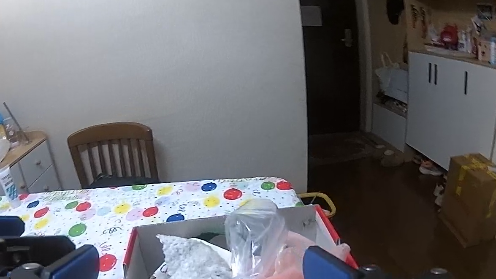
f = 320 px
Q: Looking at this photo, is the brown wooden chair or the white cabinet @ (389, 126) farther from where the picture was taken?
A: the white cabinet
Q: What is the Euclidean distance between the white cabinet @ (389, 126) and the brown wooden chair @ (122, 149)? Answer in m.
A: 2.373 meters
